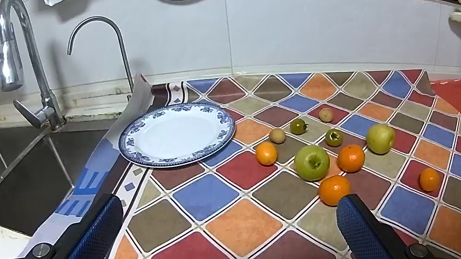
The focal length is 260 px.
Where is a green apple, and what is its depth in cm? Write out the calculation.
Pixel: (311, 162)
Edge pixels: (311, 145), (311, 181)
Apparent span = 181 - 145 = 36 px
True span ~ 4.8 cm
Distance = focal length * true span / apparent span = 260 * 4.8 / 36 = 34.7 cm
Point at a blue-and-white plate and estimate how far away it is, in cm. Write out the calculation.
Pixel: (179, 134)
Edge pixels: (119, 149), (234, 121)
Apparent span = sqrt((234 - 119)**2 + (149 - 121)**2) = 118 px
True span ~ 21.5 cm
Distance = focal length * true span / apparent span = 260 * 21.5 / 118 = 47.4 cm
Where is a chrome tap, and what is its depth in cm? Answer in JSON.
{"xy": [10, 62], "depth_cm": 33.0}
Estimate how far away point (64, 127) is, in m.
0.605
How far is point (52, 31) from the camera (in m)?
0.572
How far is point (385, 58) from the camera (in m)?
0.571
